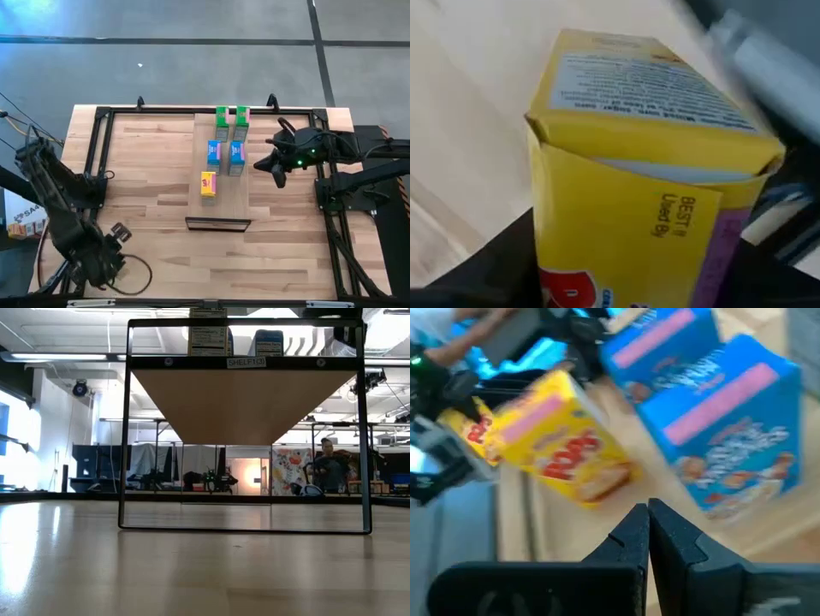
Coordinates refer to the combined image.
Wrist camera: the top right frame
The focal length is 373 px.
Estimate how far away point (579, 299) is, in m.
0.065
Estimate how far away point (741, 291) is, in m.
0.063
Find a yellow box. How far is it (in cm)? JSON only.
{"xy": [640, 208], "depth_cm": 5.7}
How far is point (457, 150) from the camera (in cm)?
25.2
